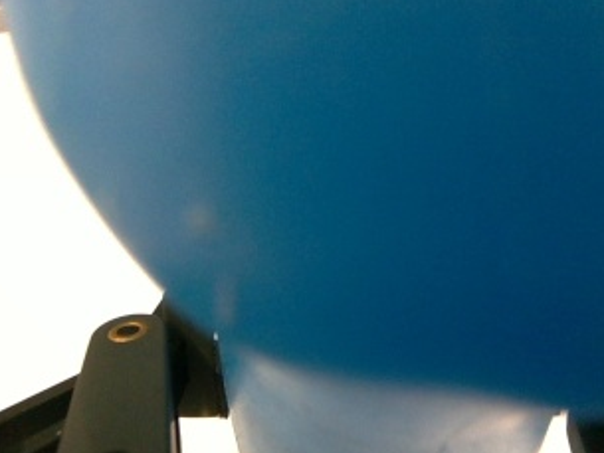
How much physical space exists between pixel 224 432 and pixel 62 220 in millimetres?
160

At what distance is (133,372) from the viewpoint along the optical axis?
64 millimetres

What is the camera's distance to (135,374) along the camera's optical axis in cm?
6.3

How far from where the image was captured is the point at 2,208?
25.4 centimetres

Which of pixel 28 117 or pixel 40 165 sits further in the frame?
pixel 28 117

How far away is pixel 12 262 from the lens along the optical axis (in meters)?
0.221

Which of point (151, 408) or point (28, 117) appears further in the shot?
point (28, 117)

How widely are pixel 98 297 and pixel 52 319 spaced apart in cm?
2.0

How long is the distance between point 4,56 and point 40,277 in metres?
0.338

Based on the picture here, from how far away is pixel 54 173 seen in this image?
27.7 cm

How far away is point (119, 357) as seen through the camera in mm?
68

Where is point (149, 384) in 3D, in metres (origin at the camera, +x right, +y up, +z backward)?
(-0.022, -0.022, -0.061)

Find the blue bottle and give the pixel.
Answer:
[410, 179]

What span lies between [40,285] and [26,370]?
47 mm

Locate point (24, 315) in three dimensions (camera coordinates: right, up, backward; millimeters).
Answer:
(-124, -40, -195)

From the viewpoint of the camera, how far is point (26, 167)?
0.285m

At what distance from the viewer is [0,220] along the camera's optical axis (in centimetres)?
24.6

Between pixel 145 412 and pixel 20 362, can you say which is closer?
pixel 145 412
